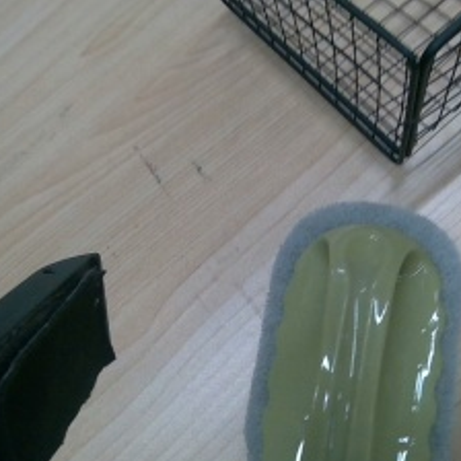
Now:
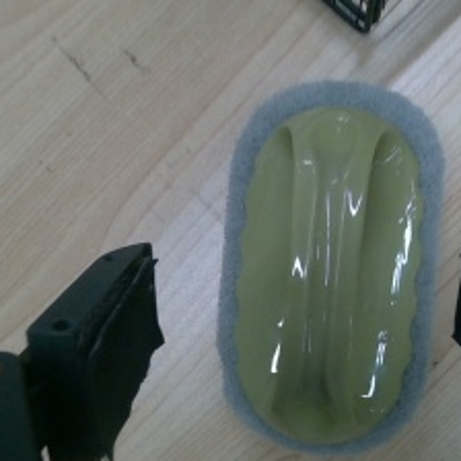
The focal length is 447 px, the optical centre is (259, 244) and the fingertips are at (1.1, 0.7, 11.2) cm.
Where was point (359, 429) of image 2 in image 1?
out of view
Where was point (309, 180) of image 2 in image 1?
[341, 286]
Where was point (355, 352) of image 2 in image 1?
[375, 453]
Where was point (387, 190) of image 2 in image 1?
[411, 302]
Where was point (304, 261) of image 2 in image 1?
[331, 360]
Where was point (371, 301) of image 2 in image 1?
[393, 404]
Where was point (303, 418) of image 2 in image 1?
out of view
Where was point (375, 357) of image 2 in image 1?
[395, 460]
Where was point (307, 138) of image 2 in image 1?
[342, 250]
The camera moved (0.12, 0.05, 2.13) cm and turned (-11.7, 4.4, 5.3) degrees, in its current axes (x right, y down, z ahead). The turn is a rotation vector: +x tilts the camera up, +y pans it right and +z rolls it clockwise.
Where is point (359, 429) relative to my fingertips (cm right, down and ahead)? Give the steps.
Same point in image 1: out of view, so can't triangulate
Depth ≈ 14.4 cm
Right of the camera = (x - centre x) · depth / focal length = (359 - 259) · 14.4 / 447 = 3.2 cm
Down from the camera = (y - centre y) · depth / focal length = (429 - 244) · 14.4 / 447 = 6.0 cm
From the fingertips = (right, down, depth) - fingertips = (3.2, 6.0, 14.4) - (1.1, 0.7, 11.2) = (2.1, 5.3, 3.2) cm
Between the fingers? no
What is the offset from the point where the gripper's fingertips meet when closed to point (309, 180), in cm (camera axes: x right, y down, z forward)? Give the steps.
Same point in image 1: (341, 286)
Lens distortion: small
With the camera's turn undone = (341, 286) rotated by (11.7, -4.4, -5.3) degrees = (305, 188)
Disparity in y = 188 - 180 = 8 px, too small to triangulate
Depth ≈ 13.7 cm
Right of the camera = (x - centre x) · depth / focal length = (309 - 259) · 13.7 / 447 = 1.5 cm
Down from the camera = (y - centre y) · depth / focal length = (180 - 244) · 13.7 / 447 = -2.0 cm
From the fingertips = (right, down, depth) - fingertips = (1.5, -2.0, 13.7) - (1.1, 0.7, 11.2) = (0.4, -2.7, 2.5) cm
Between the fingers? no
